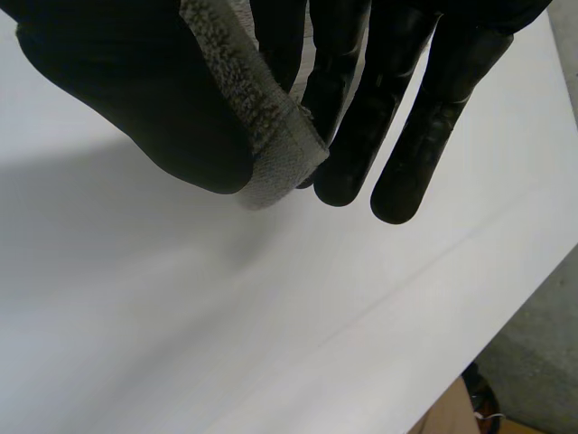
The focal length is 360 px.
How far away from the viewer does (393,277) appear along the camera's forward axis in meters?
0.326

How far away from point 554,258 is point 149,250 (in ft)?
1.850

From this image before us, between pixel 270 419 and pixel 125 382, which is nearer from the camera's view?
pixel 125 382

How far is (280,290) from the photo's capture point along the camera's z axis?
0.259m

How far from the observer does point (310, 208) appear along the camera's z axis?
0.282m

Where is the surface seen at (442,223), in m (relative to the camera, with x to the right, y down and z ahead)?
(0.165, 0.010, 0.373)

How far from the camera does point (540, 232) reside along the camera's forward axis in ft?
1.625

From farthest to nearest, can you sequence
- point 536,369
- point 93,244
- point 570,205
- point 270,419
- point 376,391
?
point 536,369 > point 570,205 > point 376,391 > point 270,419 > point 93,244

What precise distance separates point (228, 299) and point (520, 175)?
44.3 centimetres

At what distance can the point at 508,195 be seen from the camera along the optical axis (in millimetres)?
454

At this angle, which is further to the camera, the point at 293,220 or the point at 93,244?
the point at 293,220

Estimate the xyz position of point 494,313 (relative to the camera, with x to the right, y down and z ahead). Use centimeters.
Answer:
(24.7, 11.8, 41.8)

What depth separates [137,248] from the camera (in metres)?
0.208

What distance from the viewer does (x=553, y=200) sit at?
52.6 centimetres

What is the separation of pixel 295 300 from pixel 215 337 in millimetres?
66

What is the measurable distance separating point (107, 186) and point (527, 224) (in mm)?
510

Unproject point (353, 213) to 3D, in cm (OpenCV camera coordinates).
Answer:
(5.8, 0.0, 30.7)

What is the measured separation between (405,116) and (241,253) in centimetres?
22.7

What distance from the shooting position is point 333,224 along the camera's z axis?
0.294 metres

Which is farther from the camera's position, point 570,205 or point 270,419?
point 570,205

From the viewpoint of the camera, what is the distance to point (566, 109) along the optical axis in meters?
0.594

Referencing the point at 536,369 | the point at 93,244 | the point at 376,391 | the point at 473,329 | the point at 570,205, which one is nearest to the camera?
the point at 93,244

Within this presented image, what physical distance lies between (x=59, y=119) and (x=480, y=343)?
1.465 feet
